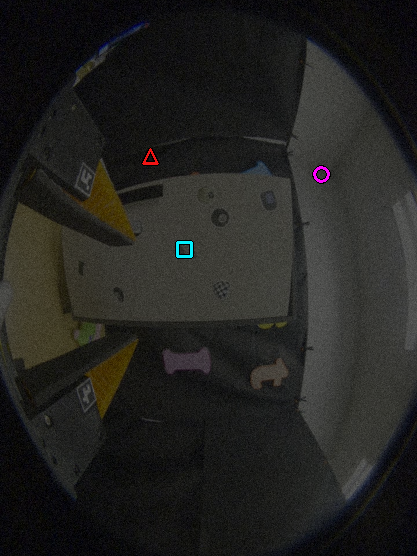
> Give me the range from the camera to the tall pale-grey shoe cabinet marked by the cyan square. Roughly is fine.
roughly 16 inches
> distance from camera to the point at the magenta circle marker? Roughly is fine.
roughly 46 inches
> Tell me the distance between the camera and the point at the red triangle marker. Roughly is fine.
roughly 38 inches
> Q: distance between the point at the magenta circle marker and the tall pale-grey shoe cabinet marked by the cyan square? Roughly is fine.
roughly 66 inches
